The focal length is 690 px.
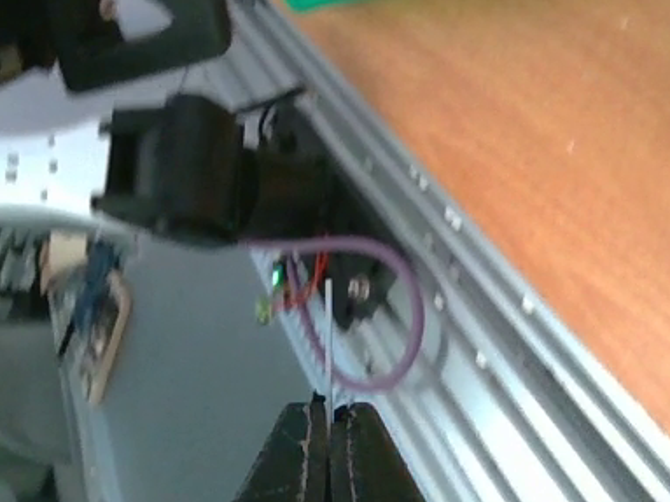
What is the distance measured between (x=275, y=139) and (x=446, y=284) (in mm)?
210

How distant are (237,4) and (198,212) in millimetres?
353

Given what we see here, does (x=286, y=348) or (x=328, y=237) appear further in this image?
(x=286, y=348)

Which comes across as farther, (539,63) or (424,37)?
(424,37)

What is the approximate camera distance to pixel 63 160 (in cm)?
40.4

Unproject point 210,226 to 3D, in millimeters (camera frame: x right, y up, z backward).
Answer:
(-72, 14, -397)

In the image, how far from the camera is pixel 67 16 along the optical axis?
7.32 inches

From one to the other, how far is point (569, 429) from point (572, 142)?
0.134 meters

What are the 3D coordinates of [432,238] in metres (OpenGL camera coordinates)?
(0.057, 0.008, -0.407)

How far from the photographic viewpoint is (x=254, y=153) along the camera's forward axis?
43.5cm

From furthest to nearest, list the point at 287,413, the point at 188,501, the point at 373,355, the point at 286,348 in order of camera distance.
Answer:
the point at 188,501 > the point at 286,348 > the point at 373,355 > the point at 287,413

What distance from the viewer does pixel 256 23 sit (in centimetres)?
62.2

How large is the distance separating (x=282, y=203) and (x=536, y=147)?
0.166 metres

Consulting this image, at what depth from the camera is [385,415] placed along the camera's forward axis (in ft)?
1.352

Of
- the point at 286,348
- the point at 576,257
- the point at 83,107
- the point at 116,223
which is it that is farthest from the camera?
the point at 83,107

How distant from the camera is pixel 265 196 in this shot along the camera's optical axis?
43.1 centimetres

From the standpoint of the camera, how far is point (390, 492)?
68mm

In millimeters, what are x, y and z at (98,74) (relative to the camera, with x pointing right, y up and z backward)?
(-67, 50, -190)

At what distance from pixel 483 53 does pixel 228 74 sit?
13.04 inches

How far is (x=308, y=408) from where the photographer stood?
0.293ft

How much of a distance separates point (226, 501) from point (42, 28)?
438 mm

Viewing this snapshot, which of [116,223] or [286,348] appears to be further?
[286,348]

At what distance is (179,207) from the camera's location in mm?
381
